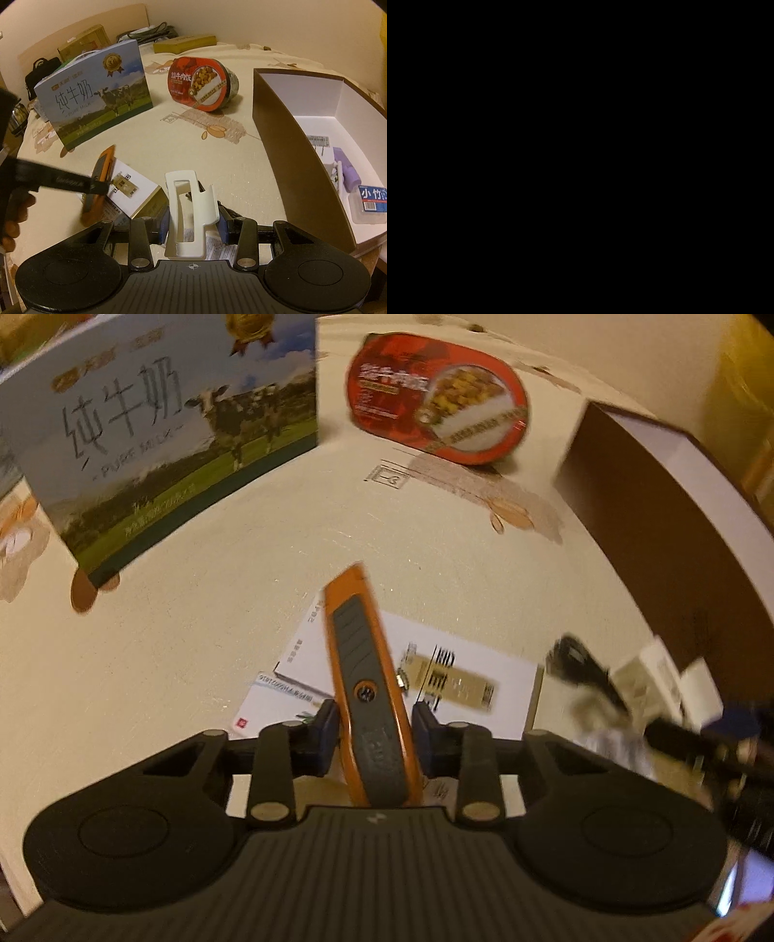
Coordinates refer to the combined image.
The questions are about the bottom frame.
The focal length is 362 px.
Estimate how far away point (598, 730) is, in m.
0.217
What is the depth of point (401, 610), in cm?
25.8
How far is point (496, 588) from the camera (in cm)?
27.5
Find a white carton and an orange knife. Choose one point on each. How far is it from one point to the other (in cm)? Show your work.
White carton: pixel (464, 671), depth ≈ 19.3 cm
Orange knife: pixel (363, 671), depth ≈ 15.4 cm
Difference in the image plane ≈ 5.4 cm
Depth difference = 19.3 - 15.4 = 3.9 cm
Distance = sqrt(difference in the image plane^2 + depth difference^2) = sqrt(5.4^2 + 3.9^2) = 6.7 cm
